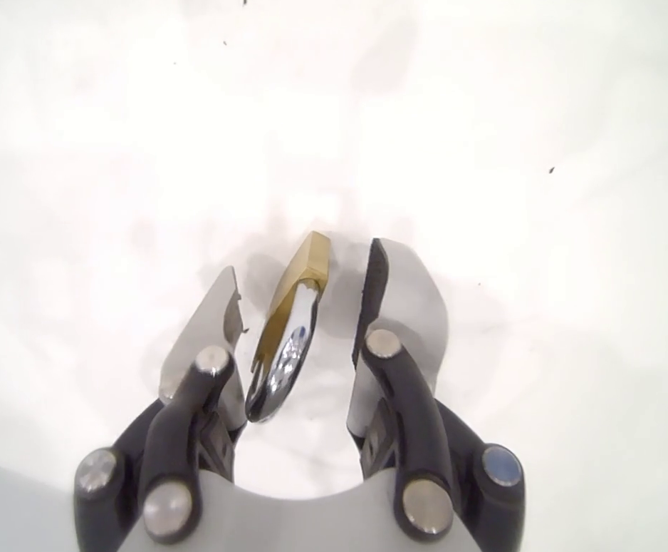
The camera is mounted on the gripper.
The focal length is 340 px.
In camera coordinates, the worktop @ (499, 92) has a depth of 11.2 cm.
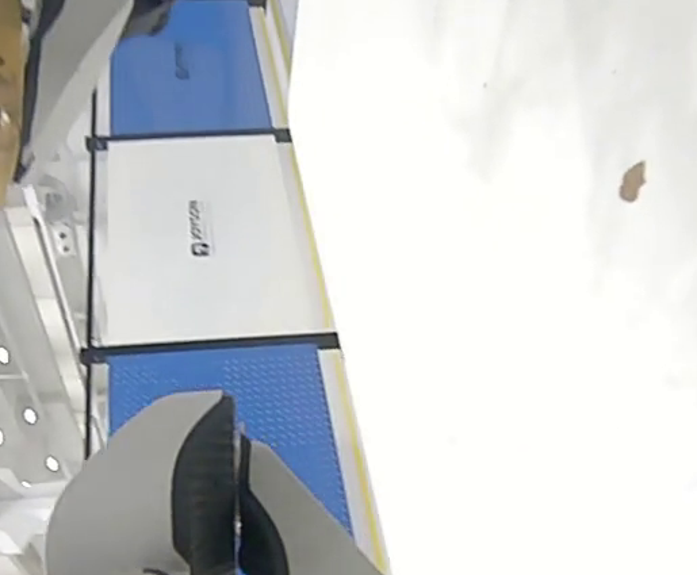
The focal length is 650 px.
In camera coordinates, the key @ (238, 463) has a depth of 11.8 cm.
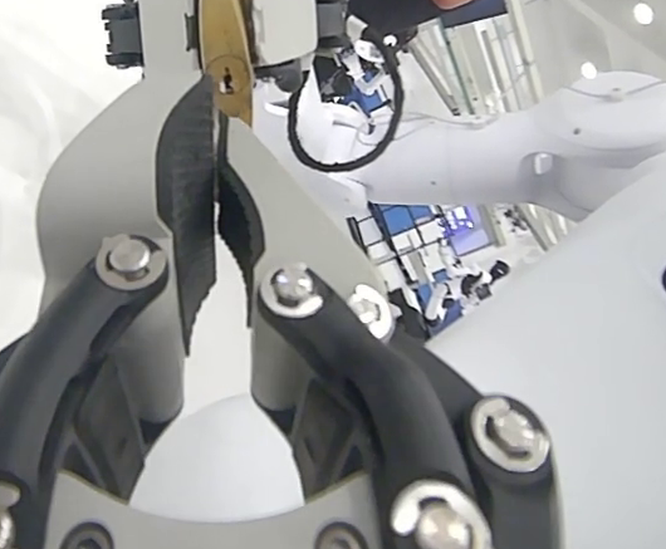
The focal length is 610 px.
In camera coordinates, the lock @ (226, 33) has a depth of 16.2 cm.
